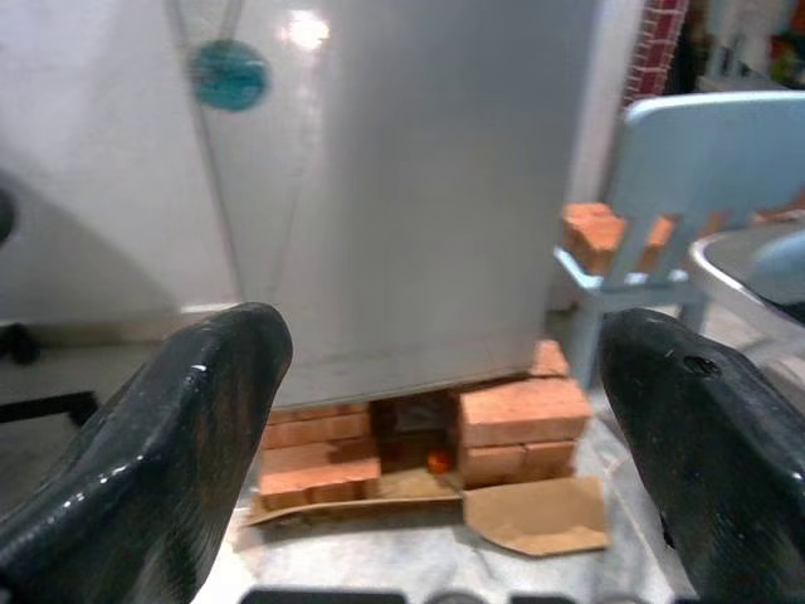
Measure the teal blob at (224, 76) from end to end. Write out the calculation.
Actual size ≈ 7.6 cm
Endpoints: (191, 76), (268, 76)
Size in pixels = 268 − 191 = 77 px
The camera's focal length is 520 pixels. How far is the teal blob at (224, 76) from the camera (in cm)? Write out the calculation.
Distance = focal length × actual size / size in pixels = 520 × 7.6 / 77 = 51.3 cm
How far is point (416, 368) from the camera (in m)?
0.822
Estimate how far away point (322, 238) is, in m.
0.656
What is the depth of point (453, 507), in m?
0.914
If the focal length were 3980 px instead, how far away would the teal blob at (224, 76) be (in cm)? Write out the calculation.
Distance = focal length × actual size / size in pixels = 3980 × 7.6 / 77 = 392.8 cm
